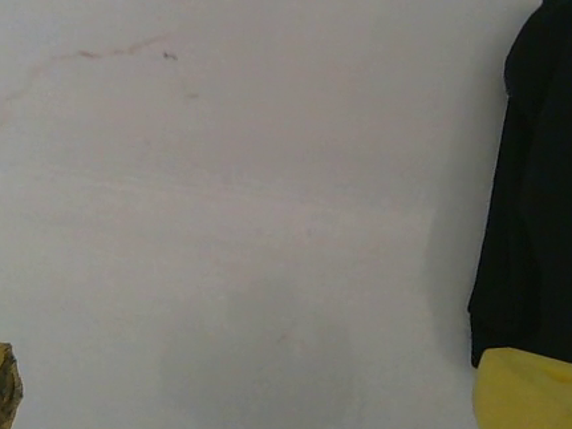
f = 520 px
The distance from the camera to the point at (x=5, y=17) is 24.4cm.
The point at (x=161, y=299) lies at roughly 22.6cm from the camera.
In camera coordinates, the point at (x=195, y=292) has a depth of 22.8cm.
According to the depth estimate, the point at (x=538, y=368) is 8.7cm from the camera.
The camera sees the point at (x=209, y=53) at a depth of 24.6cm.
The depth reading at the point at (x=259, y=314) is 22.8cm.
